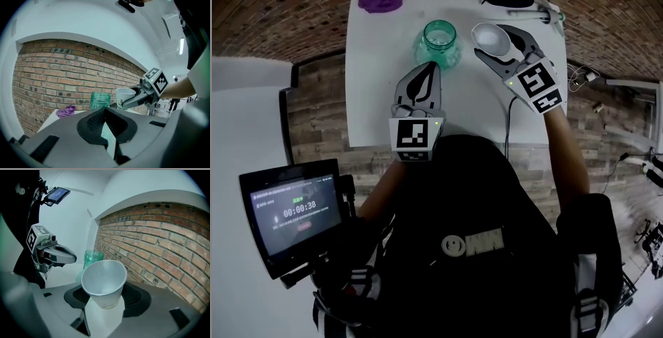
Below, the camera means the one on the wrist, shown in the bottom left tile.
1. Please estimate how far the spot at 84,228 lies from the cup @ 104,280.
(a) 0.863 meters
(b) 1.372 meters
(b) 1.372 meters
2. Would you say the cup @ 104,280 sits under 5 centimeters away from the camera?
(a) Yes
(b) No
(b) No
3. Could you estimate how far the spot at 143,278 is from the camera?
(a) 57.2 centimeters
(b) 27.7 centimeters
(b) 27.7 centimeters
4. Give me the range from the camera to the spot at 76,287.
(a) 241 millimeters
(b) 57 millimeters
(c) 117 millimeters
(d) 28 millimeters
(b) 57 millimeters
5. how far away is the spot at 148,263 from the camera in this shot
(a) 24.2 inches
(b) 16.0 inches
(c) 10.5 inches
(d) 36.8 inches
(c) 10.5 inches
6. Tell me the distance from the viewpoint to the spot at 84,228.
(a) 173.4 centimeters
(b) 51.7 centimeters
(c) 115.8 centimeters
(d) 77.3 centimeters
(c) 115.8 centimeters
